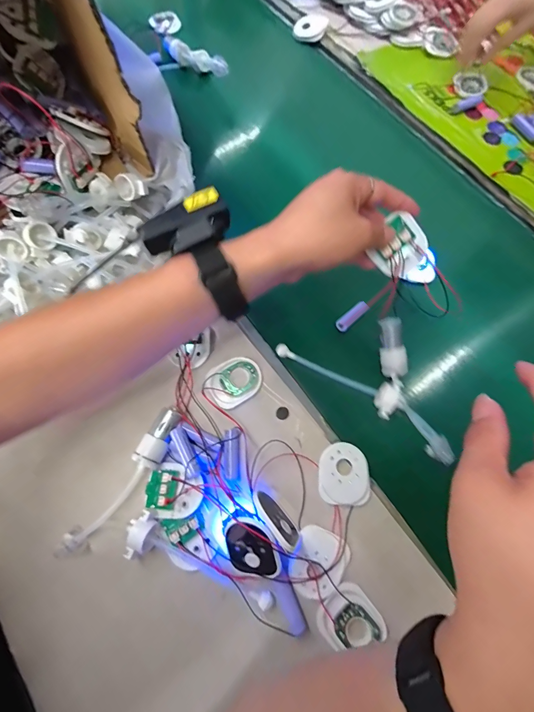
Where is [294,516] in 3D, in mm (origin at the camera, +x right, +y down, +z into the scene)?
(26, 154, 315)

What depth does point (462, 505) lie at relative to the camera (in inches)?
7.07

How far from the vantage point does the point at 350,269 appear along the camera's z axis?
0.396m

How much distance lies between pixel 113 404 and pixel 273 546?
218 mm

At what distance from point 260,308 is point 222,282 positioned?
165 mm

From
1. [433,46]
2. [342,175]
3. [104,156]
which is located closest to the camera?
[342,175]

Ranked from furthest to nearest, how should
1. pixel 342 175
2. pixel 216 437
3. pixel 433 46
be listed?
pixel 433 46
pixel 216 437
pixel 342 175

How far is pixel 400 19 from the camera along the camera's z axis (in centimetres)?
58.1

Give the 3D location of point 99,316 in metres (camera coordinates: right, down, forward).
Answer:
(-0.119, -0.028, 0.234)

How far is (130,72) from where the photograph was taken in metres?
0.443

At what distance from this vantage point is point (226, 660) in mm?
283

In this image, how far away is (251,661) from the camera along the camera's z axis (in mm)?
278

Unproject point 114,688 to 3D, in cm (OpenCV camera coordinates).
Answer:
(-13.0, 28.4, 28.2)

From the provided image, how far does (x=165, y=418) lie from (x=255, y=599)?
0.595 ft

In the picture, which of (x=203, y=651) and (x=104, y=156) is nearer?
(x=203, y=651)

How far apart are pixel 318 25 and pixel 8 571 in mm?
911

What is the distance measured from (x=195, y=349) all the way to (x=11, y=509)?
0.769 feet

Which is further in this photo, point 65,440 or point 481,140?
point 481,140

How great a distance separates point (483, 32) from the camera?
488mm

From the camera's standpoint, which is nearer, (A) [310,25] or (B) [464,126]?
(B) [464,126]

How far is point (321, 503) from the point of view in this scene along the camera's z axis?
318mm

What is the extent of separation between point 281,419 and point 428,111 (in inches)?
21.68

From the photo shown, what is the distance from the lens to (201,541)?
12.15 inches
